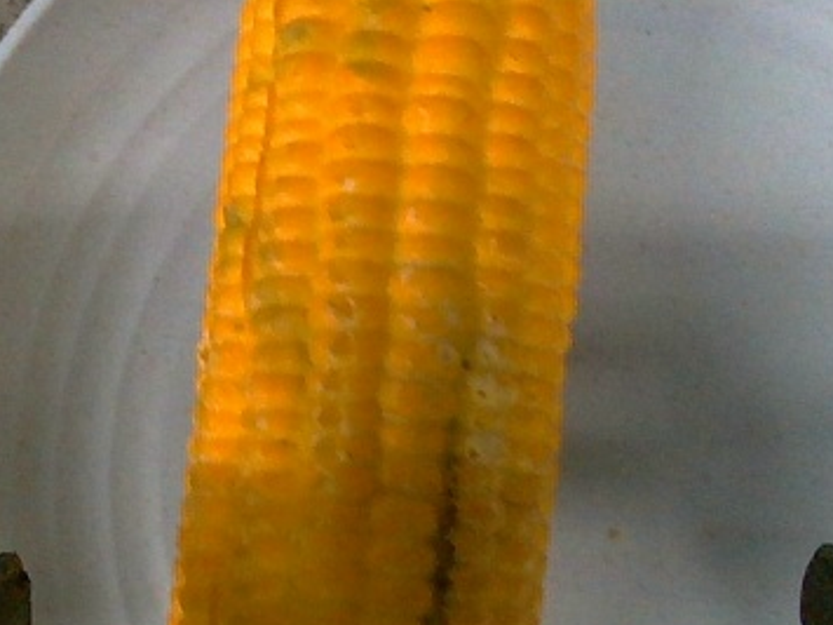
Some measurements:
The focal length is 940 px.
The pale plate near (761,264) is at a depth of 0.145 m.
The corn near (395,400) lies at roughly 0.101 m from the camera.
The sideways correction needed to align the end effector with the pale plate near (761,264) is 0.058 m to the right.
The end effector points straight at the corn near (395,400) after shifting 0.002 m to the left and 0.016 m up.
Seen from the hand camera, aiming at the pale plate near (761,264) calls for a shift up.
